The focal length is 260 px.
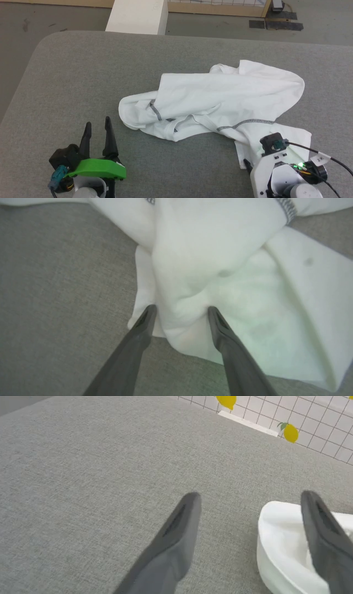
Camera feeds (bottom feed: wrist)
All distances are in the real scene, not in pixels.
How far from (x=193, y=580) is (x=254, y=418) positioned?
0.801 m

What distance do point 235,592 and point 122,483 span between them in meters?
0.136

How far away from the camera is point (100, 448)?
288 millimetres

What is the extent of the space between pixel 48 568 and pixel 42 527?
1.39 inches

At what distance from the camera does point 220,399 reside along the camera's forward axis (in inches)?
35.16

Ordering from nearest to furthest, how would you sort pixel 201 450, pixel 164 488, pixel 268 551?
pixel 268 551 < pixel 164 488 < pixel 201 450

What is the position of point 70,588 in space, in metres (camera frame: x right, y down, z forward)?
(-0.061, 0.055, 0.177)

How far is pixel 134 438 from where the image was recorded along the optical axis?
31.0 cm

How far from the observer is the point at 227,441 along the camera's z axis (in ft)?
1.075

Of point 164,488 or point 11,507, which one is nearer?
point 11,507

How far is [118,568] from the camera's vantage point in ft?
0.616

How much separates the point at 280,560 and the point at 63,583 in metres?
0.138

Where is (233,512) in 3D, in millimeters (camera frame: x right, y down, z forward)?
(50, 15, 232)

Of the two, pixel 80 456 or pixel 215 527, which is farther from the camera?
pixel 80 456

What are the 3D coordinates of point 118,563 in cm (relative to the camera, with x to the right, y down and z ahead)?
(-3.7, 4.5, 19.1)

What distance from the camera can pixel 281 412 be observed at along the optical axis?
816 mm

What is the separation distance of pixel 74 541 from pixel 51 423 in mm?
171

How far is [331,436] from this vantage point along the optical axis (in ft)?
2.559

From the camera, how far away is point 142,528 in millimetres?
214

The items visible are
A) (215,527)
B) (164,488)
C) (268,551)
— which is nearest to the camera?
(268,551)

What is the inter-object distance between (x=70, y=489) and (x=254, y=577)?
0.163m

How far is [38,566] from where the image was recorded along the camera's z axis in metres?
0.186

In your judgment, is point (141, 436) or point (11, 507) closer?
point (11, 507)
